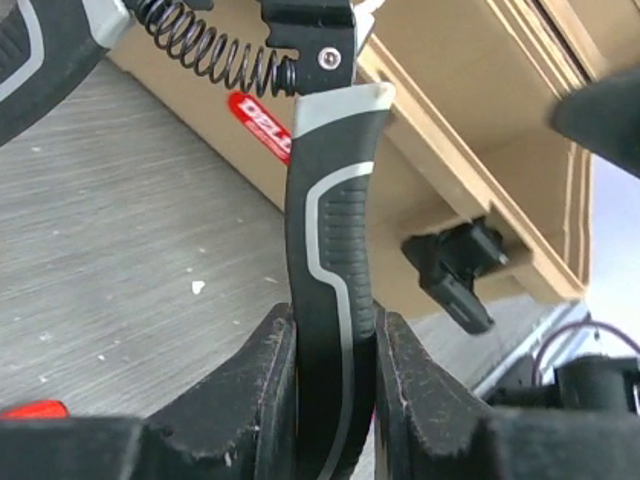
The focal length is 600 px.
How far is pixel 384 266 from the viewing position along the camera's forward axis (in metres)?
0.471

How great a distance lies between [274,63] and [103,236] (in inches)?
11.27

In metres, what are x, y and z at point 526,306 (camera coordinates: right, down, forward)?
(0.248, 0.080, 0.711)

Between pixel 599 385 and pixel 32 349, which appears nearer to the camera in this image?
pixel 32 349

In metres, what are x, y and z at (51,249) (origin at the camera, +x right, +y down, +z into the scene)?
(-0.155, 0.006, 0.350)

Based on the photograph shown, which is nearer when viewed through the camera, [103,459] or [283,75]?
[103,459]

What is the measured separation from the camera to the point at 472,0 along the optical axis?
0.498m

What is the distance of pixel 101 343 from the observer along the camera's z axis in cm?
35.3

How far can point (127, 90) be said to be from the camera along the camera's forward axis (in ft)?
1.378

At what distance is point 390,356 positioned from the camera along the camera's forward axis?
0.355 feet

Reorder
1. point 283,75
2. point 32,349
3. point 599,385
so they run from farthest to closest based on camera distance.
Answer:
1. point 599,385
2. point 32,349
3. point 283,75

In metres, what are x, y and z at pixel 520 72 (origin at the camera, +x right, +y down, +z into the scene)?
(0.179, -0.149, 0.530)

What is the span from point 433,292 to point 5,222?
24.6 cm

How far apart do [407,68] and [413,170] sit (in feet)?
0.699

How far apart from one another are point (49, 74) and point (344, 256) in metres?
0.070

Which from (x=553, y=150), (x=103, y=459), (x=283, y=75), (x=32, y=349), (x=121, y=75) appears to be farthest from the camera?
(x=553, y=150)

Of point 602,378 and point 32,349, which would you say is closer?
point 32,349

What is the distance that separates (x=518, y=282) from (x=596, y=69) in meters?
0.266

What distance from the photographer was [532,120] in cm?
55.9

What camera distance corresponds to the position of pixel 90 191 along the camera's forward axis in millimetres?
379

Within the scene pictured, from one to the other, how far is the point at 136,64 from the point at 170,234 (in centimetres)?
11.5

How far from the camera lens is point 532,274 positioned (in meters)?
0.387

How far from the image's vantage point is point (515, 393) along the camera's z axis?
0.573 metres
